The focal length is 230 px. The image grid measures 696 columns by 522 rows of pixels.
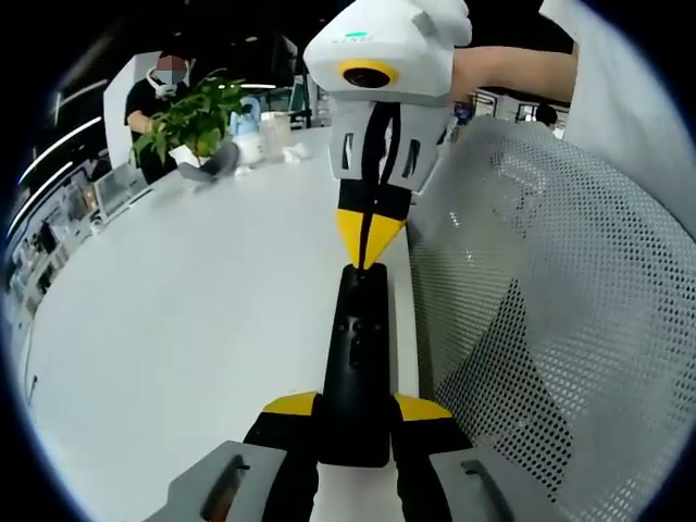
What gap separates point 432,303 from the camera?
199mm

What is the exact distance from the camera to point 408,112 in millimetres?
112

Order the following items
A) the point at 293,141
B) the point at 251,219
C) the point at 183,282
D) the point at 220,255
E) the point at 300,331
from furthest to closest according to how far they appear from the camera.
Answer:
the point at 293,141, the point at 251,219, the point at 220,255, the point at 183,282, the point at 300,331

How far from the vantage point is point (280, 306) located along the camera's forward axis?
0.586 feet

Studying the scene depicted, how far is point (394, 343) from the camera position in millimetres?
154

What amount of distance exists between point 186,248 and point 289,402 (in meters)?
0.28

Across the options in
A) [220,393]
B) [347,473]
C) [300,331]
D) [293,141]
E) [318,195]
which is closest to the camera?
[347,473]

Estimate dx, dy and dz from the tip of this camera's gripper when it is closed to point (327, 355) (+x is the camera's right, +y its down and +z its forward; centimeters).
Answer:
(-2.0, -0.1, 2.4)

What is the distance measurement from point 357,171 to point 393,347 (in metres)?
0.12

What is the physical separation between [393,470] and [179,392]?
0.502 feet

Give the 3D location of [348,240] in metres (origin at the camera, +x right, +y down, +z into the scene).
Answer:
(-0.010, -0.030, 0.169)

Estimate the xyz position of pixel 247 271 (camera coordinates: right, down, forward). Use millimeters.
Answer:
(-114, -11, 209)

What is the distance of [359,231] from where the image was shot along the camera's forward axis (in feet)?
0.53

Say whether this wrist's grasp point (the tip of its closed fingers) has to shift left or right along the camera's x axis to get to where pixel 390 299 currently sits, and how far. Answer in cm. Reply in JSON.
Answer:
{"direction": "right", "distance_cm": 2.6}

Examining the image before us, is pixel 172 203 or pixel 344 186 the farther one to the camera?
pixel 172 203

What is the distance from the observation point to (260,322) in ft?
0.54

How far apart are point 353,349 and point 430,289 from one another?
0.11 metres

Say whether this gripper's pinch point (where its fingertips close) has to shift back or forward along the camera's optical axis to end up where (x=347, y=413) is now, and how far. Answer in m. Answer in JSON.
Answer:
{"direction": "back", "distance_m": 0.024}

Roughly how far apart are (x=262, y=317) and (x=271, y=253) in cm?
8.4

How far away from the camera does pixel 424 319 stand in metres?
0.20

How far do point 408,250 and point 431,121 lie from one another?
0.453 feet

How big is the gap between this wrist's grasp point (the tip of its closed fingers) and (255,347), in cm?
7.9

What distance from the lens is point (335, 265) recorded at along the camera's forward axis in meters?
0.21

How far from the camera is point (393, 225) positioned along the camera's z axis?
0.15 meters

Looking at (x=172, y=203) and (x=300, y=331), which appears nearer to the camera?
(x=300, y=331)

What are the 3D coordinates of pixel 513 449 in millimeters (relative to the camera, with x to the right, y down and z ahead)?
(95, 105, 92)

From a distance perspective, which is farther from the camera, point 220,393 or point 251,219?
point 251,219
